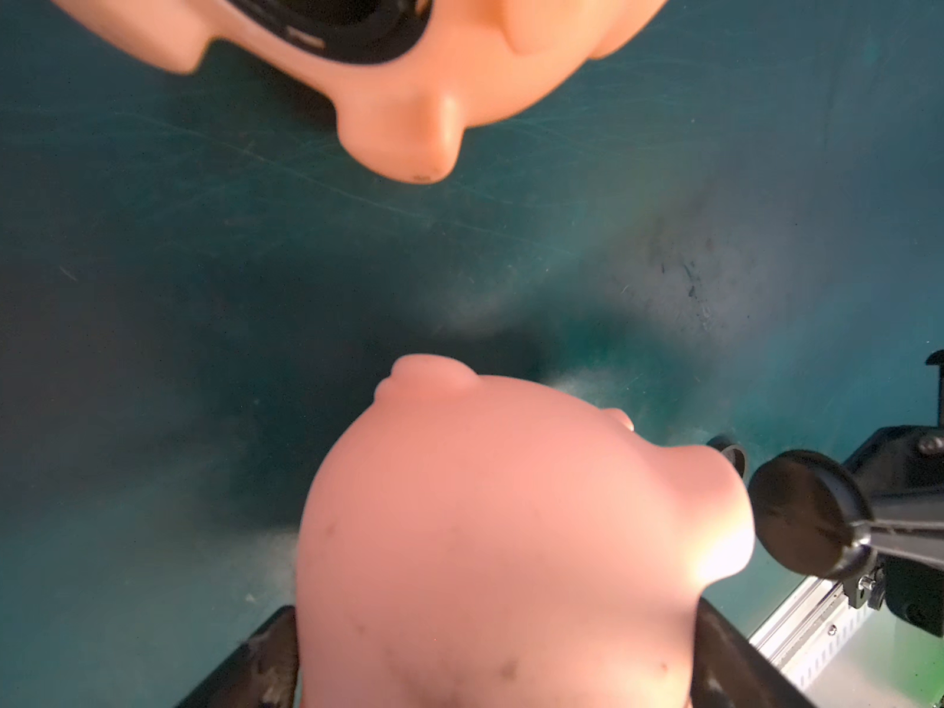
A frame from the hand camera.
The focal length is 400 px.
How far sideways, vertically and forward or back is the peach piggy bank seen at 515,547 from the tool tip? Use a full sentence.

The arm brings its fingertips to the peach piggy bank seen at 515,547 by translating the gripper 5 millimeters right, 29 millimeters up and 12 millimeters back.

